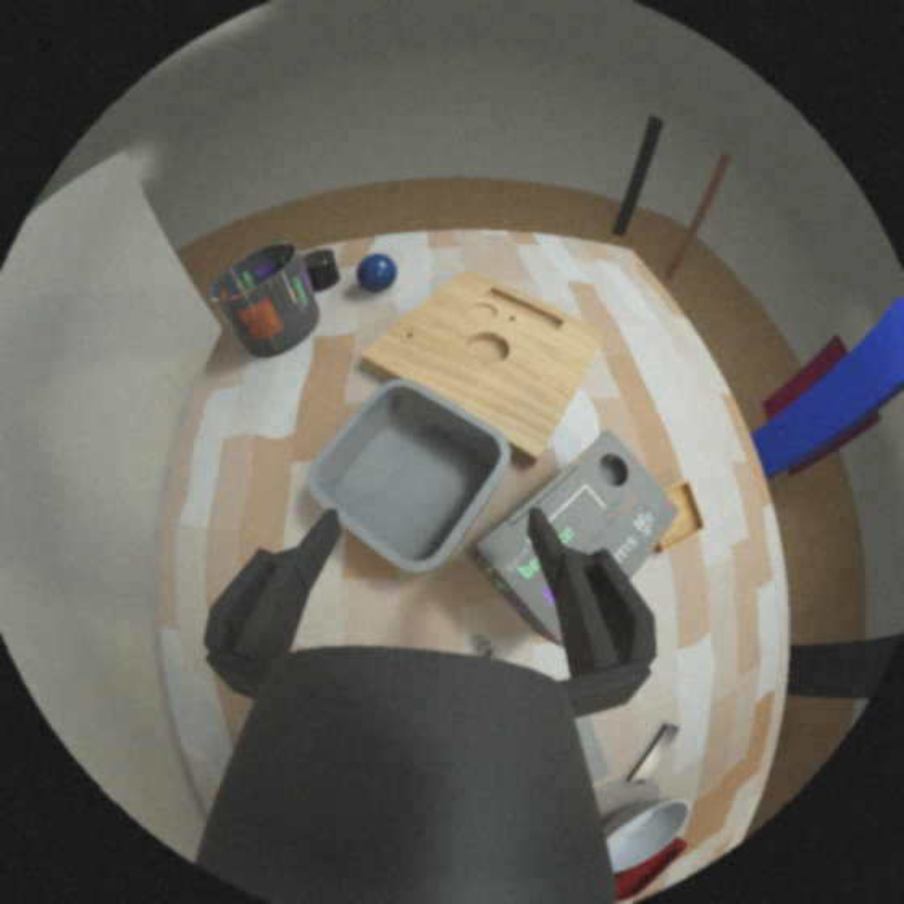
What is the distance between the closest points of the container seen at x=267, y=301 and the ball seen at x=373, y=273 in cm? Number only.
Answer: 6
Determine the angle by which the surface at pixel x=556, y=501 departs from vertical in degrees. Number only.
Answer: 90
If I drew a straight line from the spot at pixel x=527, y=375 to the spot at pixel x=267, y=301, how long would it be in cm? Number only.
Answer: 29
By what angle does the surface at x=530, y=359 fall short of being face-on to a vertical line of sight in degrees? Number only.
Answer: 0
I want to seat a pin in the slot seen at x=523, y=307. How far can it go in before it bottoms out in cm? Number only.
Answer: 1
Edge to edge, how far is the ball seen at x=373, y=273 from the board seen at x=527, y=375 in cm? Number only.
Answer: 6
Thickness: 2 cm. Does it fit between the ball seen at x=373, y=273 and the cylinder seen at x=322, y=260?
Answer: yes
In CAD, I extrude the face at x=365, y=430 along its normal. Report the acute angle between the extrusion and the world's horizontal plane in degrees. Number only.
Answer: 0
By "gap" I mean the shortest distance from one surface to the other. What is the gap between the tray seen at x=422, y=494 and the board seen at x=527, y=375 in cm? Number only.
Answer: 1
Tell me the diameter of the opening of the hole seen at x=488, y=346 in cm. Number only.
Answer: 5
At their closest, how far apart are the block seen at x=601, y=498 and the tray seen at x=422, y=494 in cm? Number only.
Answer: 1
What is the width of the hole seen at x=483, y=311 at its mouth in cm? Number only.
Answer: 3
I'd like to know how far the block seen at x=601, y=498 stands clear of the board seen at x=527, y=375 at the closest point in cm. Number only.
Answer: 2
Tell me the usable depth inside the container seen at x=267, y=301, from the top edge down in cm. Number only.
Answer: 10
